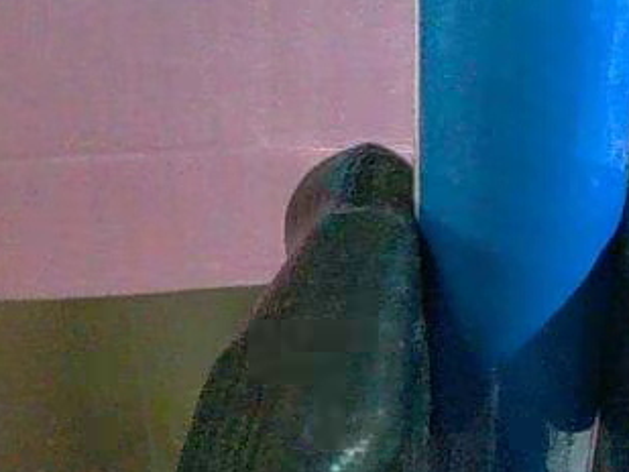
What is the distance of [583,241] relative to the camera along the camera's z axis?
0.071 metres

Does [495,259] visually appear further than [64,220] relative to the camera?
No

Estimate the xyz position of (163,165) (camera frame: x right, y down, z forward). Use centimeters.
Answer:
(-11.6, -5.7, 66.1)

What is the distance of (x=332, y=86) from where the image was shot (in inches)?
24.97

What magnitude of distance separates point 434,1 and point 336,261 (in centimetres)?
2.4

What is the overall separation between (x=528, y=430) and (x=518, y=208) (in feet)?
0.082

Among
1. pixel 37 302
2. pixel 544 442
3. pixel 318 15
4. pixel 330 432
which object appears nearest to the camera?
pixel 330 432

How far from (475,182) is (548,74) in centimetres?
1.2

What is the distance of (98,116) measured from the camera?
64.0 cm

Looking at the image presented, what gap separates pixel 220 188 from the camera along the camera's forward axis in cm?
67.3

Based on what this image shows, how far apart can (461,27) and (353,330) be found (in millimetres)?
26

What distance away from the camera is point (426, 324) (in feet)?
0.269

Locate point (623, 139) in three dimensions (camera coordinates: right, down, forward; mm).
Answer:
(28, -9, 70)

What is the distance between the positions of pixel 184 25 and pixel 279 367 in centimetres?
57.5

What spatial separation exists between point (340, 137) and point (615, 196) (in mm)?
589

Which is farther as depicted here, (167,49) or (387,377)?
(167,49)

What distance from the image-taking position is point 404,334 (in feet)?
0.214

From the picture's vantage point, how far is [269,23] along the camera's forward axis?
1.995ft

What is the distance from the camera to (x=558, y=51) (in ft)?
0.207

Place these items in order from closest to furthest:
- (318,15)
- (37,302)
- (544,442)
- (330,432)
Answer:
(330,432) < (544,442) < (318,15) < (37,302)

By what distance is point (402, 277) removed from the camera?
0.230ft

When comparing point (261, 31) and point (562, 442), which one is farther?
point (261, 31)

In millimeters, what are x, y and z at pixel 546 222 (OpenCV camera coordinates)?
(20, -1, 69)
